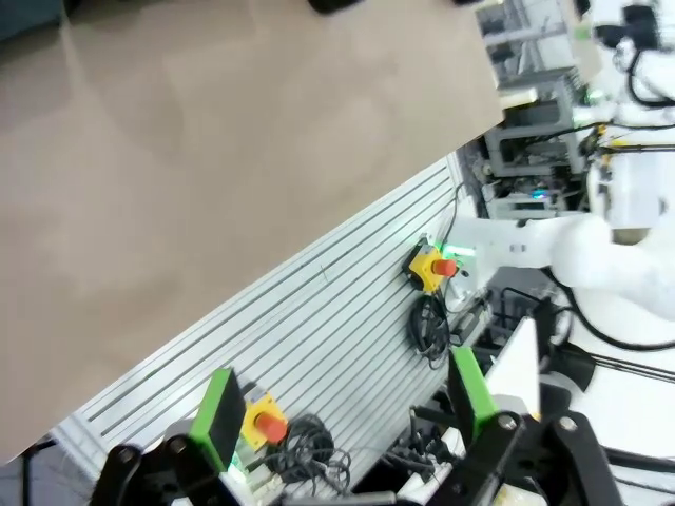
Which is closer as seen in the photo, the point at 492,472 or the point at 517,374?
the point at 492,472

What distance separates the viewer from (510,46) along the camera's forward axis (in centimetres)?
232.5

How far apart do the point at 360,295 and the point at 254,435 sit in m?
0.35

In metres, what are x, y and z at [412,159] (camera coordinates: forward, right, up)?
(0.633, 0.123, 0.173)

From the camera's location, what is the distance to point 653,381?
2.08 m

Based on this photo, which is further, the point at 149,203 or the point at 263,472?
the point at 263,472

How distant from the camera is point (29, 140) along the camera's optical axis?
0.850 ft

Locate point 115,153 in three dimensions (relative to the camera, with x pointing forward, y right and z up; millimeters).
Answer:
(323, -223, 106)

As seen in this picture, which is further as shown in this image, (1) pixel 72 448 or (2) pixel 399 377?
(2) pixel 399 377

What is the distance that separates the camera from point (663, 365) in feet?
6.76

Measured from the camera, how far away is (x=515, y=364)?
1.13m

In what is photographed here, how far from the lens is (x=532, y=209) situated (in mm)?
2664

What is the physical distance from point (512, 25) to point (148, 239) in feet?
10.73

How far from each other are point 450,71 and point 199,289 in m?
0.65

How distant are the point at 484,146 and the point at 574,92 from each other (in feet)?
2.63

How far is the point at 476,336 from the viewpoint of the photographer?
3.567ft

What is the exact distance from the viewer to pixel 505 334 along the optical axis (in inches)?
104.58

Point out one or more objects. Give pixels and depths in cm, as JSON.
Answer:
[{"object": "ribbed metal rail", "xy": [315, 337], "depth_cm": 70.1}]
